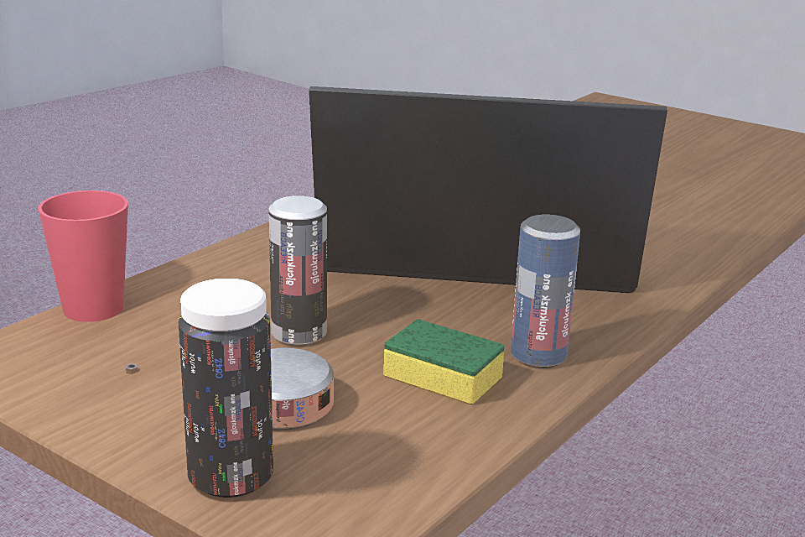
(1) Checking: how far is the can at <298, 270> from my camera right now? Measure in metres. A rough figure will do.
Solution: 0.98
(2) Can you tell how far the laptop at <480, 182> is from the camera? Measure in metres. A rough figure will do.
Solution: 1.09
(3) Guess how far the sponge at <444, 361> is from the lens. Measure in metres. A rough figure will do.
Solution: 0.93
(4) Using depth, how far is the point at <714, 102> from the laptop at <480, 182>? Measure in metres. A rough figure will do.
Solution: 2.41
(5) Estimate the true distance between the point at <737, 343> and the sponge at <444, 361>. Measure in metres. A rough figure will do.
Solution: 1.72
